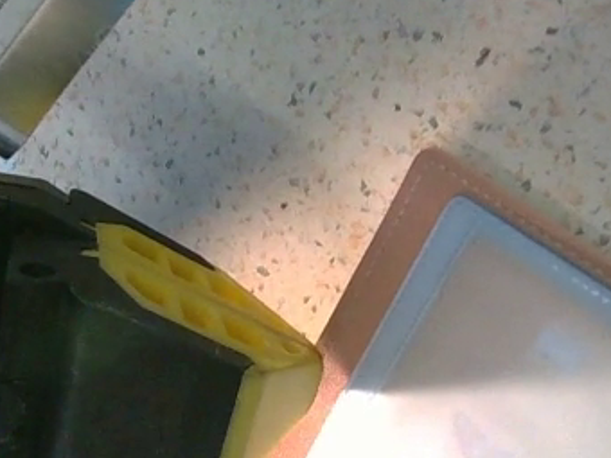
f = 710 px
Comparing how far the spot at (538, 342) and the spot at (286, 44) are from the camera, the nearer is the spot at (538, 342).
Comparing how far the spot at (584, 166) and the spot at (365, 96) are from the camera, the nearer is the spot at (584, 166).
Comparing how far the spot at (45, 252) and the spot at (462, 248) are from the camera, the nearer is the spot at (45, 252).
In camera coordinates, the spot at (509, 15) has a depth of 0.147 metres.
